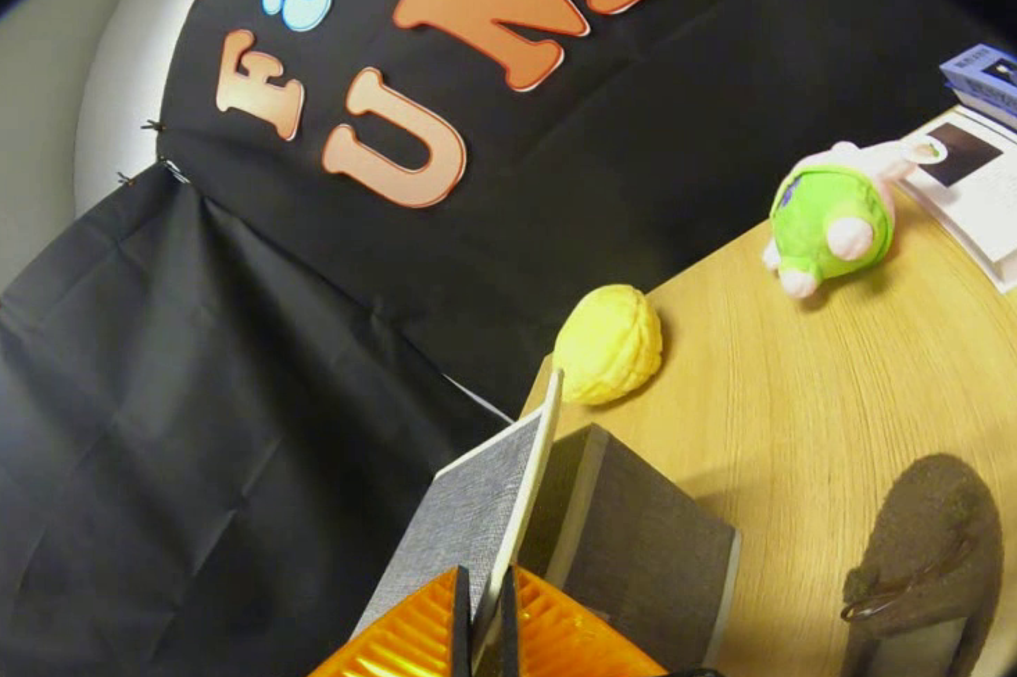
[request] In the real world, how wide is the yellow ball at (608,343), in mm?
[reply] 143
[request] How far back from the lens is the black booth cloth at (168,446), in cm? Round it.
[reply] 84
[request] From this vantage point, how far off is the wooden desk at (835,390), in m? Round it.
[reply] 0.29
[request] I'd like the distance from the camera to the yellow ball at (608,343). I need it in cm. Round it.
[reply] 52
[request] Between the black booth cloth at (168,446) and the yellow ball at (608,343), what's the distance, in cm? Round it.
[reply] 94
